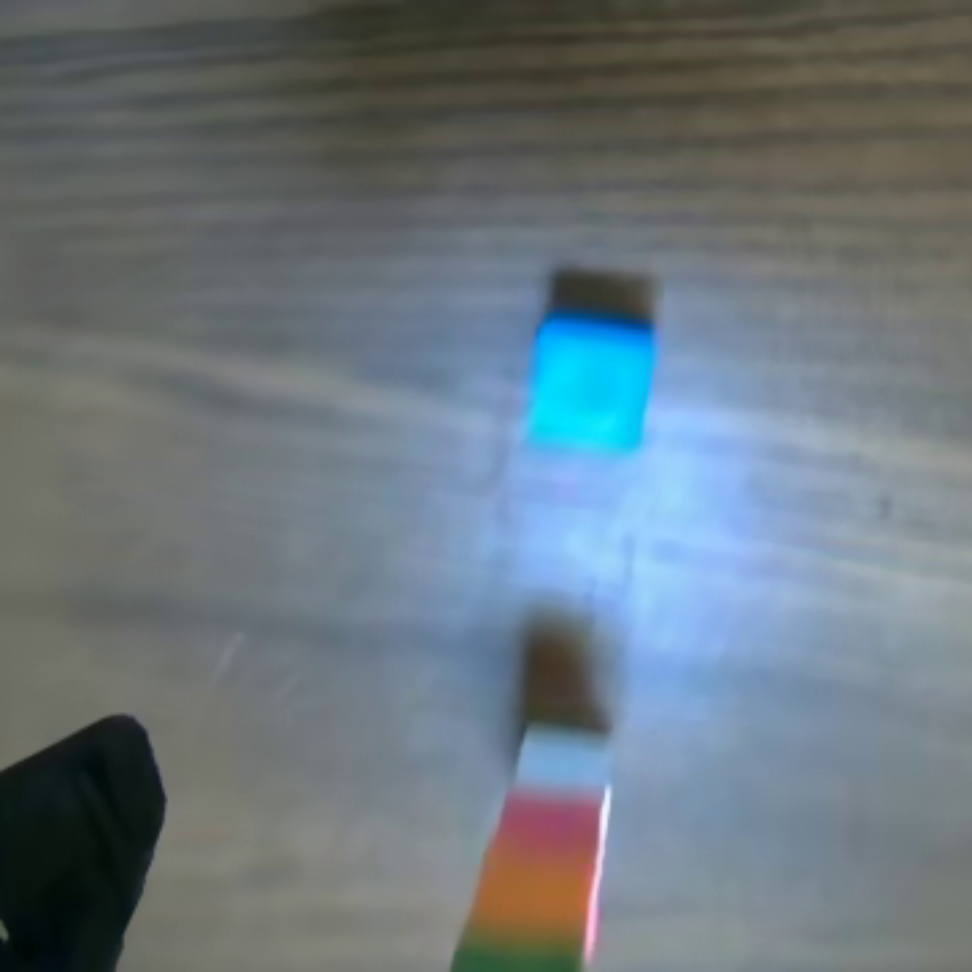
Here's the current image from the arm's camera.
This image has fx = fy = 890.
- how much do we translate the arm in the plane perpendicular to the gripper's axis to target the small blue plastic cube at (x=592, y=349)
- Shift it 0.2 centimetres right and 0.7 centimetres up.
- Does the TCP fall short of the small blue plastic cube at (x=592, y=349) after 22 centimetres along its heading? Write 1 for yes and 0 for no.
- 0
